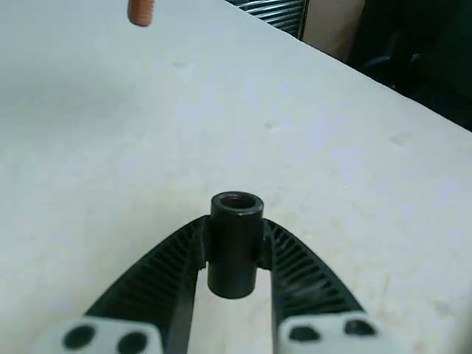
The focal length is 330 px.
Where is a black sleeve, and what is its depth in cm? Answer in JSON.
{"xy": [234, 243], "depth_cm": 12.5}
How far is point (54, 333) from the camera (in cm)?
7.3
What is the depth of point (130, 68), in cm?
37.5
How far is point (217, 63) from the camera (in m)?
0.424
